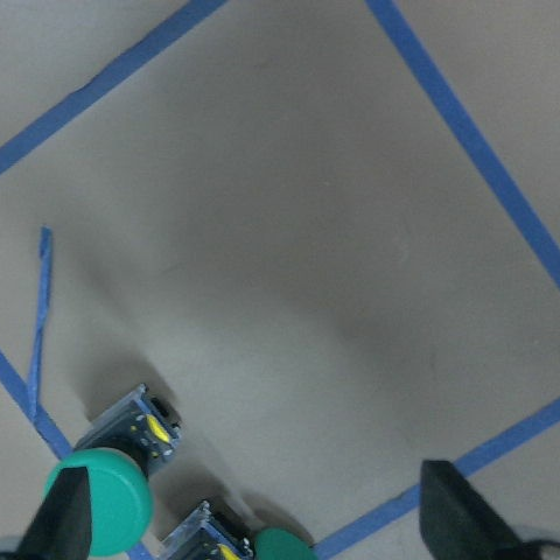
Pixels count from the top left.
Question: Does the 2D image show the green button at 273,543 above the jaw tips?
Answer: no

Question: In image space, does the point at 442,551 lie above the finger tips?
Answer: no

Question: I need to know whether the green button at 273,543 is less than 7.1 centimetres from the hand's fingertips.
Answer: no

